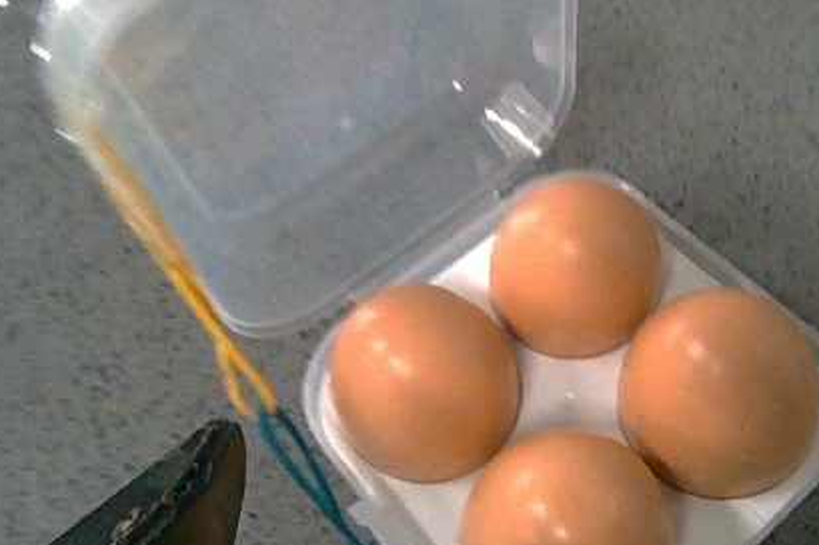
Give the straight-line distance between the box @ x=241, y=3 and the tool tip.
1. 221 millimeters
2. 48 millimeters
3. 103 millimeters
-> 3
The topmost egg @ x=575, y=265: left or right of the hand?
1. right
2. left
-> 1
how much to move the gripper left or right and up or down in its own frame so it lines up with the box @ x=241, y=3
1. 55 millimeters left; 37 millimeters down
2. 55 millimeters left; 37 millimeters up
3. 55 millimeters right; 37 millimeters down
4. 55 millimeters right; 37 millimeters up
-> 2
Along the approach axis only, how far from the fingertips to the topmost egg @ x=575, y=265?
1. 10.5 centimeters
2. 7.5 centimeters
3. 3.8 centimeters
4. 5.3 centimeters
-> 2
